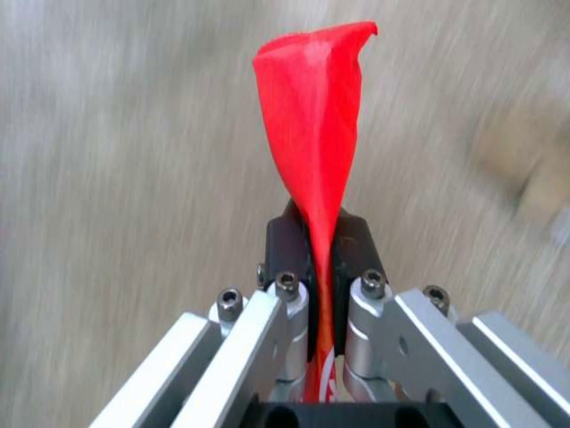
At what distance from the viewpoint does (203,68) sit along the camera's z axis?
32.2 cm

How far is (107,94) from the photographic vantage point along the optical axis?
315mm

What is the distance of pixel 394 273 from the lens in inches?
10.13

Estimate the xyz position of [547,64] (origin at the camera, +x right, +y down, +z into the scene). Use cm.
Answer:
(29.9, -12.8, 32.7)

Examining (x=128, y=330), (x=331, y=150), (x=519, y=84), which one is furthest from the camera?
(x=519, y=84)

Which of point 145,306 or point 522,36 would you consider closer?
point 145,306

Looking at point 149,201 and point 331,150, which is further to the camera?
point 149,201

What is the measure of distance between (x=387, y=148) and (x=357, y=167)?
0.118 ft

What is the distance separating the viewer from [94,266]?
265 mm

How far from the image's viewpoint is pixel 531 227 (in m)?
0.27

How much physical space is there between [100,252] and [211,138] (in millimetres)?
134

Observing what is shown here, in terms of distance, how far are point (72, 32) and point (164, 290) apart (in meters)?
0.26

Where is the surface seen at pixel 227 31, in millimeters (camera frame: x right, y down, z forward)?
(-66, -158, 333)

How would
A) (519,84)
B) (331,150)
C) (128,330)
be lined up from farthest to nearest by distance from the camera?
(519,84) > (128,330) > (331,150)

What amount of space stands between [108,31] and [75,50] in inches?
1.59

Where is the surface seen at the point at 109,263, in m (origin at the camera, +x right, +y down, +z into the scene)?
(-0.162, 0.034, 0.266)

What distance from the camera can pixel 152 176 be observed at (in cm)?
29.2

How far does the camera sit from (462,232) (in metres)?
0.27

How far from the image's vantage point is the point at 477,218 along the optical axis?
0.890 feet

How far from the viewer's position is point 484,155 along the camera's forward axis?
29.1 cm

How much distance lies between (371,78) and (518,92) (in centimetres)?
16.2

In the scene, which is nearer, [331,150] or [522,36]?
[331,150]

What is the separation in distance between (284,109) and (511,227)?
0.880 feet
